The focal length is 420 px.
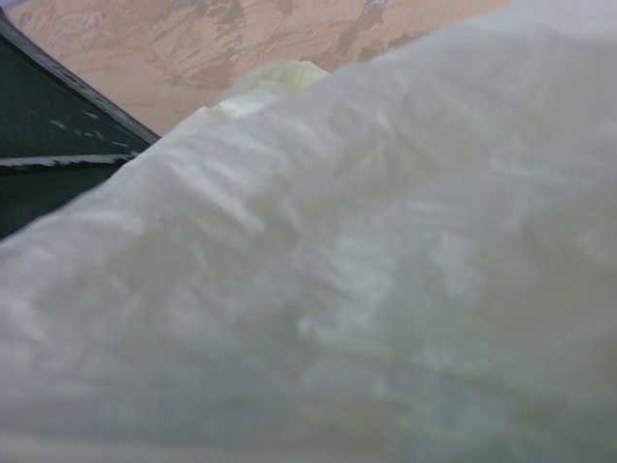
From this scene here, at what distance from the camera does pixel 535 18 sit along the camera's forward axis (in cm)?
23.2

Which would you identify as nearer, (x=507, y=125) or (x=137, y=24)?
(x=507, y=125)

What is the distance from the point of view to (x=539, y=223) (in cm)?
19.8

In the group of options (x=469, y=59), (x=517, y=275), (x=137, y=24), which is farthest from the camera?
(x=137, y=24)

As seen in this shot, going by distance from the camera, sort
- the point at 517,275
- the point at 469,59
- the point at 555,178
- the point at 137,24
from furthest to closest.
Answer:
the point at 137,24
the point at 469,59
the point at 555,178
the point at 517,275

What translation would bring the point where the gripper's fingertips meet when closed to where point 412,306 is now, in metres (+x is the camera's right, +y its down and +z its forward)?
(0.038, 0.004, 0.030)

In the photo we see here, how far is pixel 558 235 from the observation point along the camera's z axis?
194mm

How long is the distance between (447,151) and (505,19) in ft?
0.30

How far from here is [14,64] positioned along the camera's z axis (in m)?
0.12

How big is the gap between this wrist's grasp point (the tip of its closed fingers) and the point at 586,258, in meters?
0.13

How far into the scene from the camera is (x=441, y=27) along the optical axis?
26.1 centimetres

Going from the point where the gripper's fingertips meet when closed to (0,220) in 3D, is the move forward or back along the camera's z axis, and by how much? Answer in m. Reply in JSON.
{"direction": "back", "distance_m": 0.024}

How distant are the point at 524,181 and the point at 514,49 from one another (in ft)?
0.26

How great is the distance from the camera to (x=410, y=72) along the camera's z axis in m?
0.25

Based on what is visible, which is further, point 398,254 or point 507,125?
point 507,125

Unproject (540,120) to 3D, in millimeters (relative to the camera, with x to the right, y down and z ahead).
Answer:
(126, -60, 219)

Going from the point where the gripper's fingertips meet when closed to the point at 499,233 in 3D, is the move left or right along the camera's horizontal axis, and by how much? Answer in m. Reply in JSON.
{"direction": "right", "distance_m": 0.085}

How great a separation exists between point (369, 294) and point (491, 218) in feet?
0.25

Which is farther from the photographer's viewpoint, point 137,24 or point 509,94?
point 137,24

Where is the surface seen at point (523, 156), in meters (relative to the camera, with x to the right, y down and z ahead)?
(0.115, -0.040, 0.217)

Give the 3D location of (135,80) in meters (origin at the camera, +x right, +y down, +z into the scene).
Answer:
(-0.151, -0.132, 0.377)

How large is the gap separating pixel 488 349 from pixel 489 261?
4.1cm

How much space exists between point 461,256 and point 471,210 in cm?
3.0

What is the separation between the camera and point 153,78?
367 mm

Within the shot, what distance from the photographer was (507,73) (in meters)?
0.23

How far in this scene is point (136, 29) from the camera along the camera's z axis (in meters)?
0.39

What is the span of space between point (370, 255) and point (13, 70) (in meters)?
0.14
